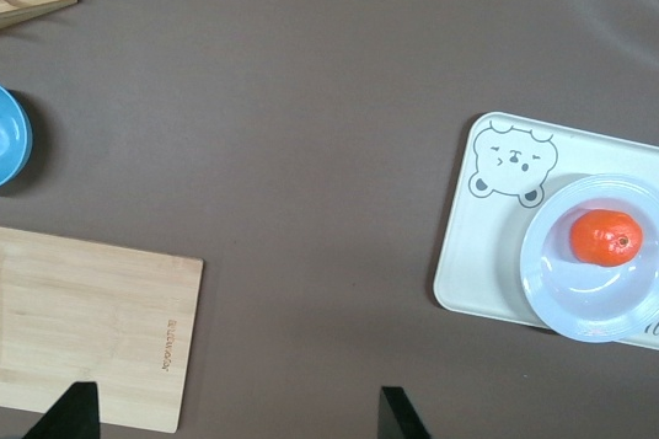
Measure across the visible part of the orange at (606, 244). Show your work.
Real size ≈ 7.1 cm
Edges: (606, 209), (606, 266)
Size in pixels = 266 − 209 = 57 px
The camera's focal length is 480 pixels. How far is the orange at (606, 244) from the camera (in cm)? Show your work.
Depth = focal length × real size / size in pixels = 480 × 7.1 / 57 = 59.8 cm
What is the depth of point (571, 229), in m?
0.623
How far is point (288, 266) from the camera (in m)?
0.632
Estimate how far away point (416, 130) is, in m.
0.619
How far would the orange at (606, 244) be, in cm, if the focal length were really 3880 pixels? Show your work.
Depth = focal length × real size / size in pixels = 3880 × 7.1 / 57 = 483.3 cm
